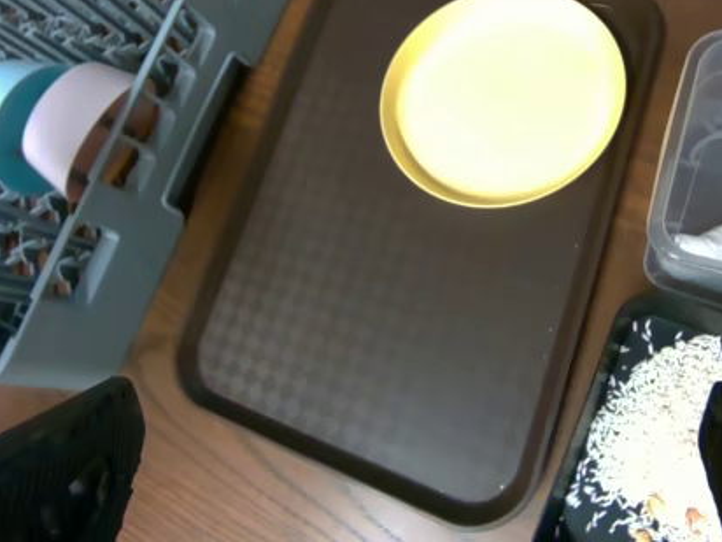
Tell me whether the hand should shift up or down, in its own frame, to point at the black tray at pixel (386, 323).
In the gripper's frame, pointing straight at the black tray at pixel (386, 323) requires the gripper to move down.
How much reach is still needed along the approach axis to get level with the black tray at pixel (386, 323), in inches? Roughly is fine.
Along the gripper's pointing direction, the black tray at pixel (386, 323) lies ahead of the fingertips by 11 in.
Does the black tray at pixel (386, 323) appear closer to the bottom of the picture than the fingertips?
No.
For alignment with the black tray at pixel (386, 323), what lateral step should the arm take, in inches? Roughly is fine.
The left/right displacement of the black tray at pixel (386, 323) relative to the tool tip is 1 in to the left.
